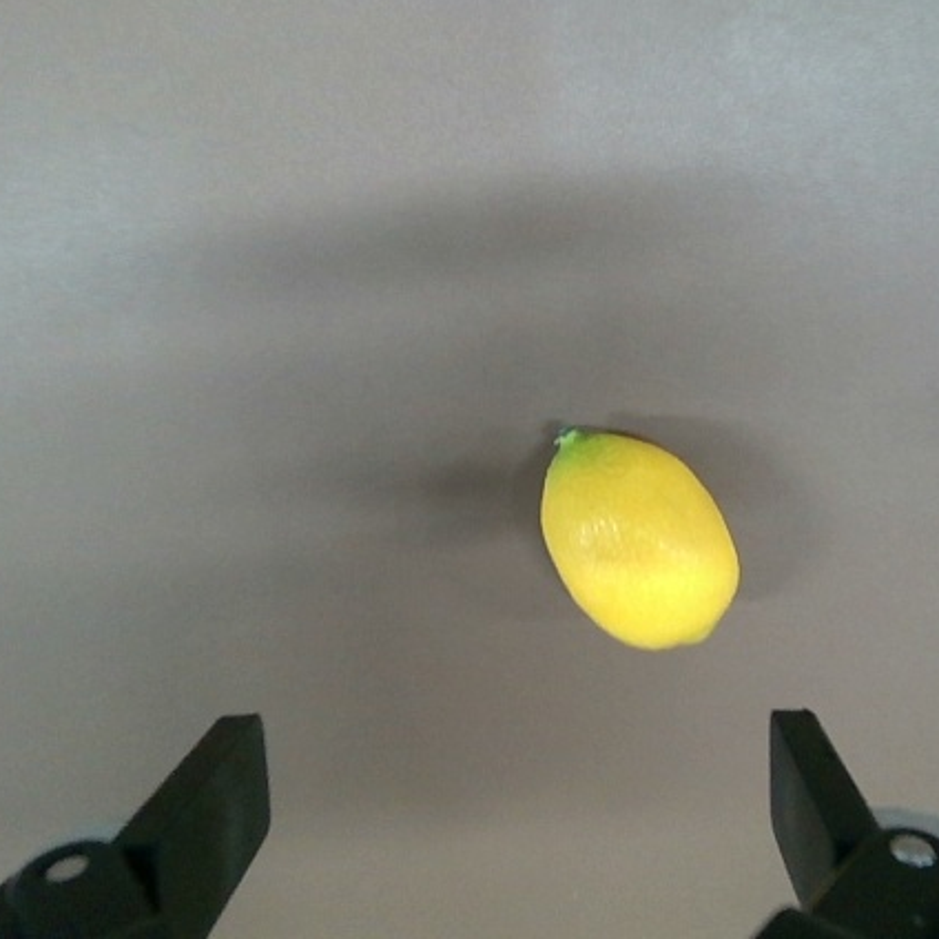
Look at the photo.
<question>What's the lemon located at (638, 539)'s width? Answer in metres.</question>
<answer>About 0.073 m, judging by the image.</answer>
